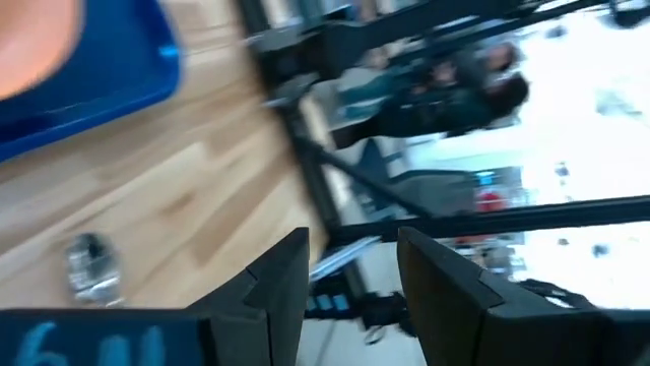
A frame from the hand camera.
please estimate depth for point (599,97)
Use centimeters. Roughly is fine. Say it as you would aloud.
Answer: Three hundred eighty-eight centimetres.
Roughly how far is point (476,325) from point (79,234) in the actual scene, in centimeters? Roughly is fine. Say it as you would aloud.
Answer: Thirty-three centimetres.
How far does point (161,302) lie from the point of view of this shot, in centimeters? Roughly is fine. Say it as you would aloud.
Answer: Thirty-four centimetres.
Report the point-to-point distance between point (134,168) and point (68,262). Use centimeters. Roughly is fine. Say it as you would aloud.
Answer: Eleven centimetres.
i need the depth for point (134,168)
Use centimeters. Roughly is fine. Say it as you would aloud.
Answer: Thirty-four centimetres.
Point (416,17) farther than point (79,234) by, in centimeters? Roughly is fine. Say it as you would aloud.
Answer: Twenty-two centimetres.
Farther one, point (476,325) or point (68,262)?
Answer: Point (68,262).
